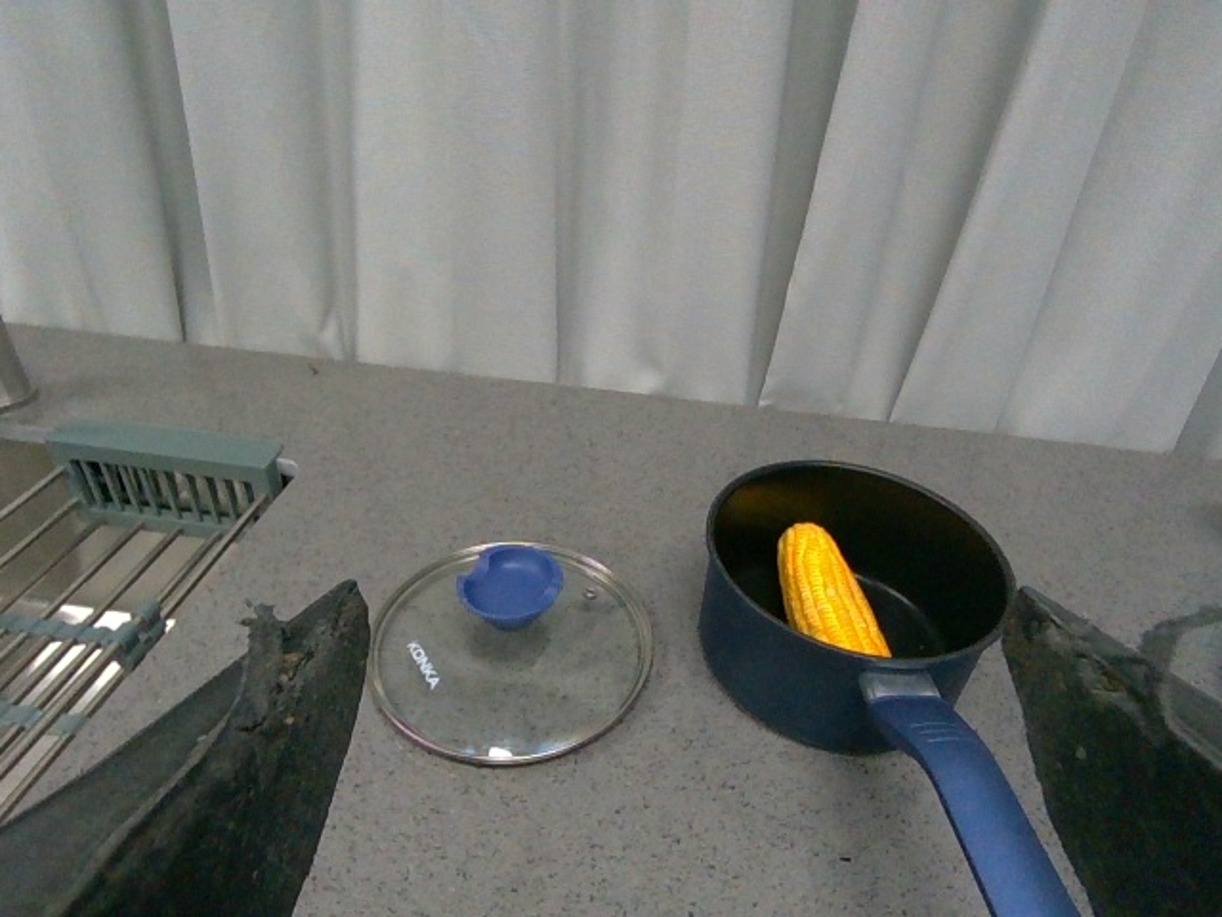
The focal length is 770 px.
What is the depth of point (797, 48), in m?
0.57
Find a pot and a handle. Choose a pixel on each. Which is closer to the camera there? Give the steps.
Pot: at (936, 577), depth: about 47.5 cm
Handle: at (1016, 849), depth: about 26.3 cm
Depths: 26.3 < 47.5
Closer: handle
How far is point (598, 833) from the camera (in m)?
0.37
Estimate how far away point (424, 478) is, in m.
0.60
